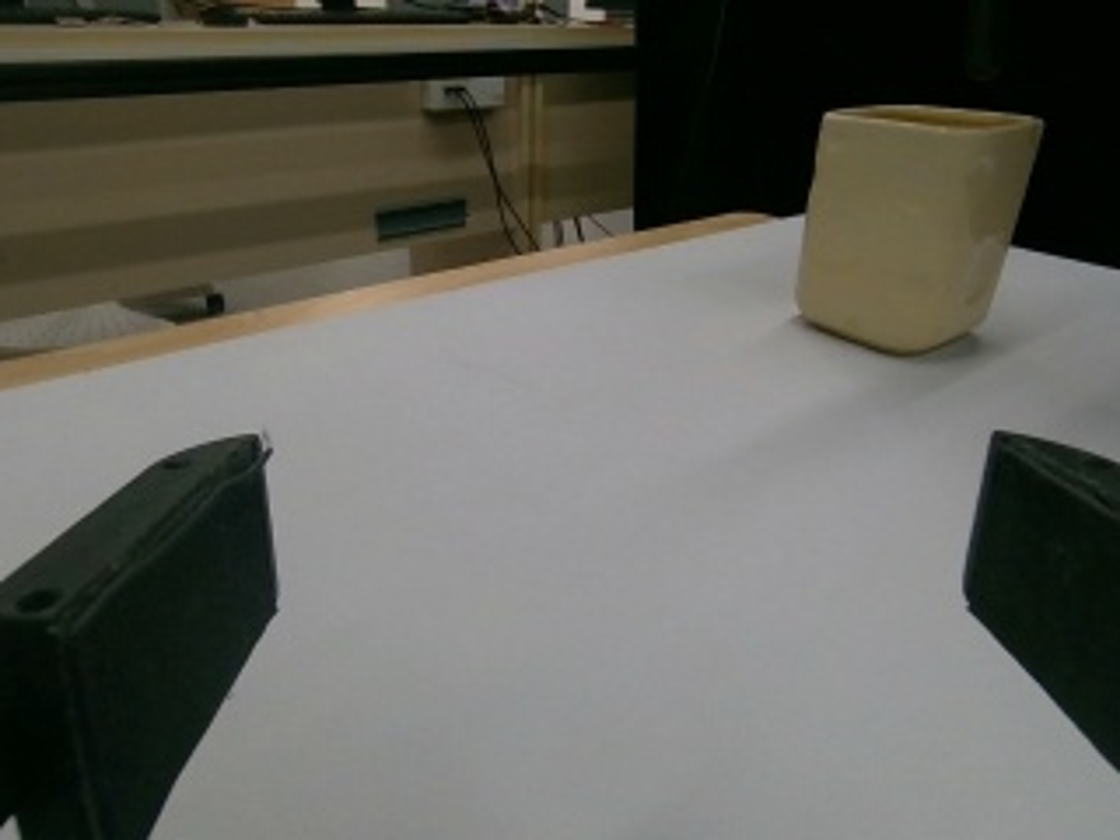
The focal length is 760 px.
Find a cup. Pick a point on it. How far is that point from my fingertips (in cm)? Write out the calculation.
Where the fingertips would meet: pixel (601, 470), depth ≈ 11.4 cm
Cup: pixel (915, 222), depth ≈ 34.9 cm
Ahead = object depth - fingertip depth = 34.9 - 11.4 = 23.5 cm
Right of the fingertips ≈ 16.5 cm
Down from the fingertips ≈ -9.9 cm
Total distance = √(ahead² + right² + down²) = √(23.5² + 16.5² + (-9.9)²) = 30.4 cm
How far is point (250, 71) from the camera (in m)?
1.002
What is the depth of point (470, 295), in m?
0.454
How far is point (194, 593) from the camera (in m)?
0.077
